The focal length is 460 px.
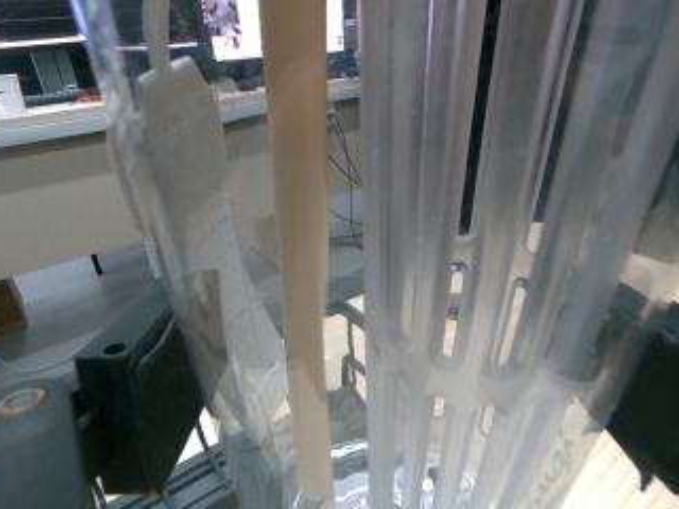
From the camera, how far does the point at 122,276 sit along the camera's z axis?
1911 mm

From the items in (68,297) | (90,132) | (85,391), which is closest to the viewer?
(85,391)

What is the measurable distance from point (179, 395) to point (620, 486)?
0.285m

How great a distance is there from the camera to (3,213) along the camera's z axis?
1226mm

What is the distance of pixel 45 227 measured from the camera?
1.293 metres

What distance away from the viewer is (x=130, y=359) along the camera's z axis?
6.7cm

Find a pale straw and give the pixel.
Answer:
(300, 264)

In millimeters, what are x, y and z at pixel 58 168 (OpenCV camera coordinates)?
(-757, -232, 1256)

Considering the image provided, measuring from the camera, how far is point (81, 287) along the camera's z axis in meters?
1.850

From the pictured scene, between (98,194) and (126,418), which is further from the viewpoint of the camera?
(98,194)

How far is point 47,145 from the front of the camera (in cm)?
122.2

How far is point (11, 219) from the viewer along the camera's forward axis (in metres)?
1.243

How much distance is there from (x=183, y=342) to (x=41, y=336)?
1.796 meters

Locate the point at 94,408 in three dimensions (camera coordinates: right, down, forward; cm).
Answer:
(-3.6, 2.3, 6.8)

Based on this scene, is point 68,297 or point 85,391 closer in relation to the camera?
point 85,391

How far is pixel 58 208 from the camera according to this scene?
1.292 metres

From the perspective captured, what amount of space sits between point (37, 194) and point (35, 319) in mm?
629
